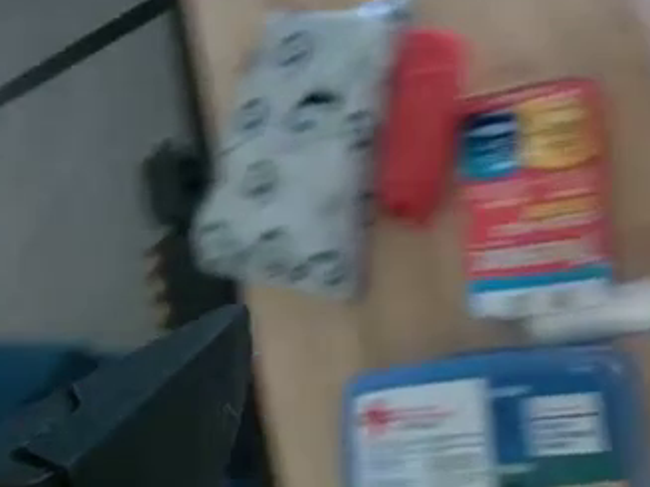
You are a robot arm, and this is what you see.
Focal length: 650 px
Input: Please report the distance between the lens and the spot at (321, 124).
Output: Around 38.7 cm.
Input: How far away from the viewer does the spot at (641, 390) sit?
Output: Around 31.5 cm.
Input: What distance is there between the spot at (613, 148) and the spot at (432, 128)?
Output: Around 10.3 cm.
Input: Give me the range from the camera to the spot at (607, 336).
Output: Around 32.7 cm.
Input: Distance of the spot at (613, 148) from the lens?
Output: Around 34.4 cm.
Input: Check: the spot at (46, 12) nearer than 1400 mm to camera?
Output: No.
